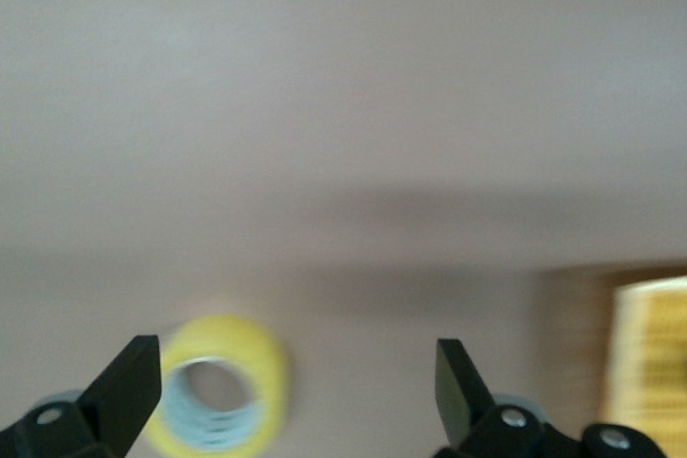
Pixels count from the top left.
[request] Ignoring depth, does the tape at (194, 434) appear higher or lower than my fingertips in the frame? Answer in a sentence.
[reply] The tape at (194, 434) is lower in the frame.
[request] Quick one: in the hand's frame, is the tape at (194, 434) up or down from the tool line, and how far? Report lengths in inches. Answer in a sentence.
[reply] For the arm to point straight at the tape at (194, 434), its up/down shift in the gripper's own frame is 7.0 in down.
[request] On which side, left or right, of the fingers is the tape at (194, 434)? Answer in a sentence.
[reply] To reach the tape at (194, 434), the hand has to go left.
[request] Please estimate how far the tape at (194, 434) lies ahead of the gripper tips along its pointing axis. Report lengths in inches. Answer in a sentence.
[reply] In the pointing direction, the distance still to close between the jaws and the tape at (194, 434) is 8.1 in.
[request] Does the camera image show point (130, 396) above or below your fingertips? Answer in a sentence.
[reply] Point (130, 396) appears below the fingertips in the camera image.
